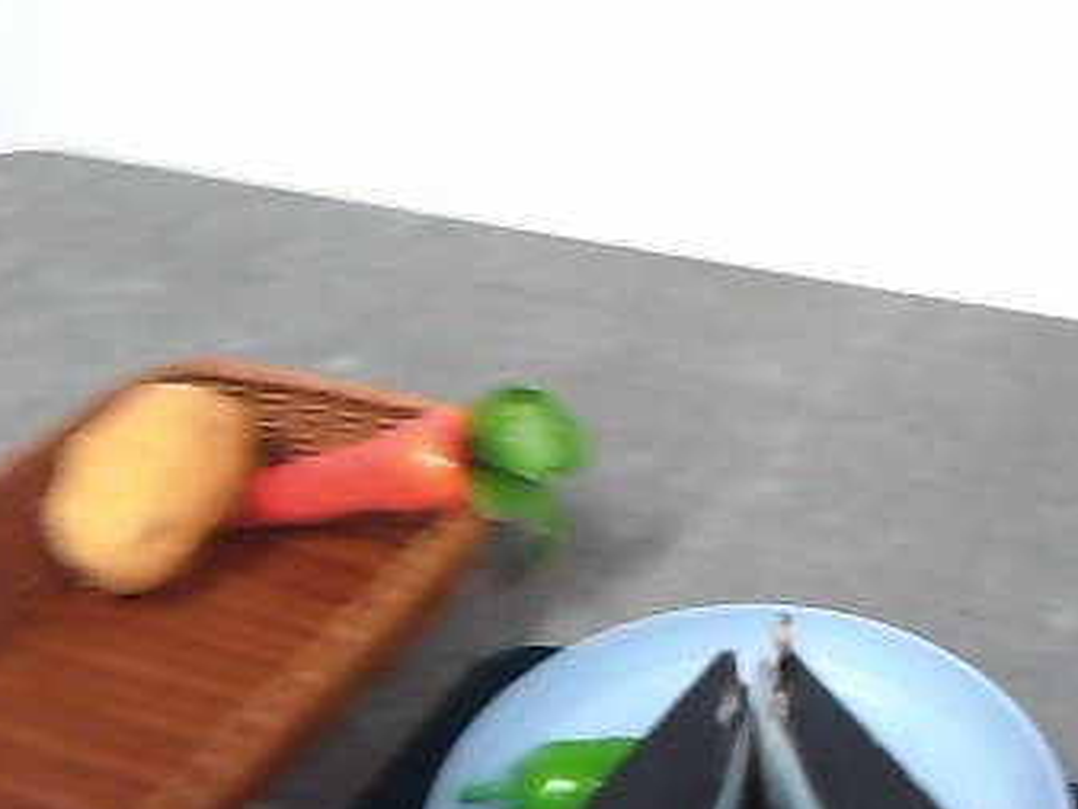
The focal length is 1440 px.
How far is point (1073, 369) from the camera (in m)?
0.755
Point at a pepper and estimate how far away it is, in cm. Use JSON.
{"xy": [554, 775], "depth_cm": 45.3}
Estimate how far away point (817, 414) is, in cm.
71.6
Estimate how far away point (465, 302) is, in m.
0.827
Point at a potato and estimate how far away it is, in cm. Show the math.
Position in the image: (148, 471)
Opposite edges: (70, 569), (220, 394)
Span in the image = √((220 − 70)² + (569 − 394)²) = 230 px
True span ≈ 8.5 cm
Distance = focal length × true span / span in the image = 1440 × 8.5 / 230 = 53.2 cm
